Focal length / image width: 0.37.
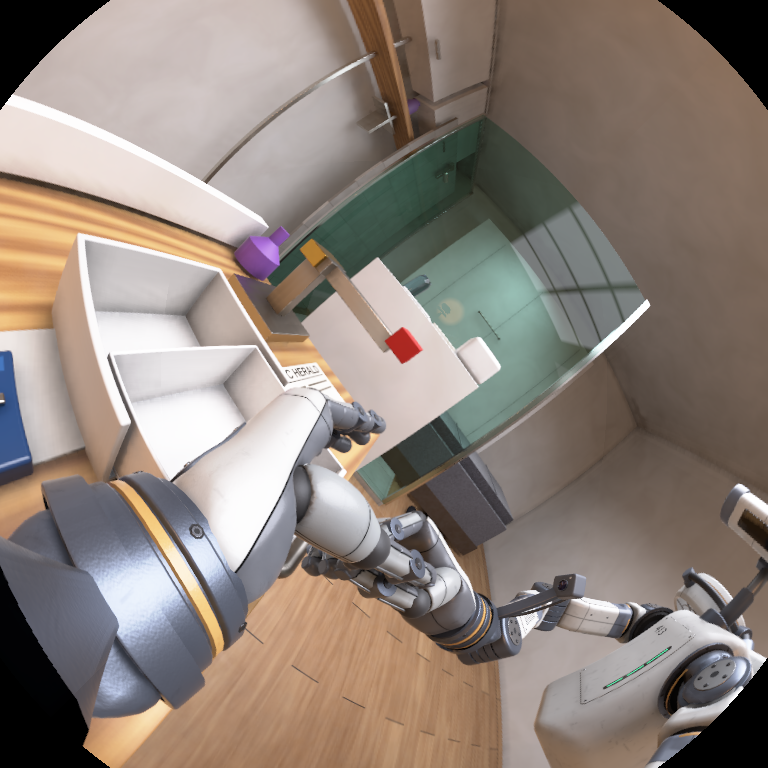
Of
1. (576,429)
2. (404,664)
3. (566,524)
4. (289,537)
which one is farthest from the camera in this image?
(576,429)

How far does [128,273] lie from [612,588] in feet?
10.085

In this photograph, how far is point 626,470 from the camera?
7.822 ft

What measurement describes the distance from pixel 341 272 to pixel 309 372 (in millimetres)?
206

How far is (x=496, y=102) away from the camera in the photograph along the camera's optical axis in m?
1.339

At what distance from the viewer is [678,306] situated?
1208mm

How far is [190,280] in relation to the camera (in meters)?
0.266

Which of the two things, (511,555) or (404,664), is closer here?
(404,664)

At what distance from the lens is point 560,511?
9.078ft

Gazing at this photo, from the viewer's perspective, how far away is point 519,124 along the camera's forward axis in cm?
138.8

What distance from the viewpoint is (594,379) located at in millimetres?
2860

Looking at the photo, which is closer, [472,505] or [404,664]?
[404,664]

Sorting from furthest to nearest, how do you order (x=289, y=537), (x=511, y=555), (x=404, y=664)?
(x=511, y=555), (x=404, y=664), (x=289, y=537)

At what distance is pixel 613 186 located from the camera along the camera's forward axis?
3.689 feet

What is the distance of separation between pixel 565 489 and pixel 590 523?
830 mm

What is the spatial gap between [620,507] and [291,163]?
4.311m

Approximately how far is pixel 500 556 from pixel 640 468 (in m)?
1.993

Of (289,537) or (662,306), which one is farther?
(662,306)

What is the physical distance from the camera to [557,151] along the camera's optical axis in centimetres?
132.5

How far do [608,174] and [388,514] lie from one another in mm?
2888

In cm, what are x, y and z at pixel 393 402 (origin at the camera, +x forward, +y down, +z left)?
(117.5, 7.7, -3.9)

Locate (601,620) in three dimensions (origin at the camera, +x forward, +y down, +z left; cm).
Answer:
(26.9, 42.0, -38.6)

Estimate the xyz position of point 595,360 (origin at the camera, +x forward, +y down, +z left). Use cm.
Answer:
(283.0, -29.0, -261.3)
